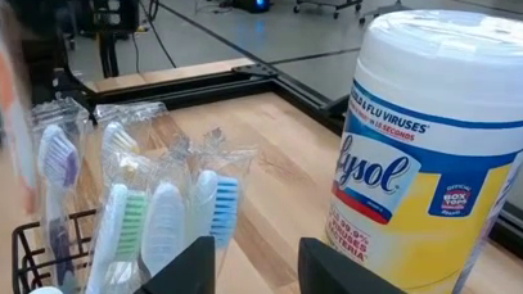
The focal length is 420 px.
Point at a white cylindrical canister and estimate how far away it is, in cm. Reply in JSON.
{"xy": [461, 72], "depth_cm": 20.0}
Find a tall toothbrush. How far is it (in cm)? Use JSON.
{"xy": [58, 161], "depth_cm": 18.7}
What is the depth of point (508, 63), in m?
0.196
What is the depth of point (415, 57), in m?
0.211
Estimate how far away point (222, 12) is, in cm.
489.3
